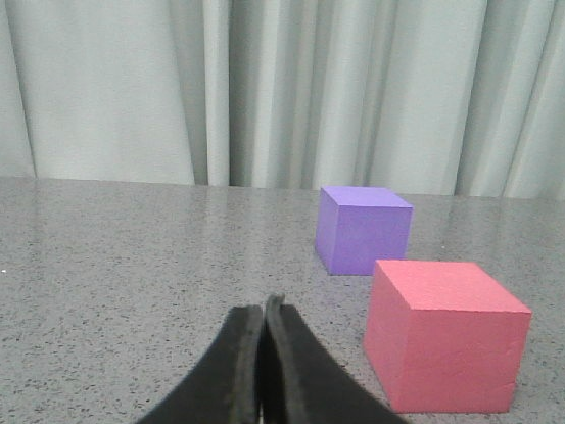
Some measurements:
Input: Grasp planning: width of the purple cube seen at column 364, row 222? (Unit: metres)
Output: 0.079
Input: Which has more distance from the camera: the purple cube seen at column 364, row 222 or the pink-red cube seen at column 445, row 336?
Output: purple cube
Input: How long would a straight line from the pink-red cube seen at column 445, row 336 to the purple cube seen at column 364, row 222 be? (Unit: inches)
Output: 6.4
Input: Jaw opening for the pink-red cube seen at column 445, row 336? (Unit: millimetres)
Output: 82
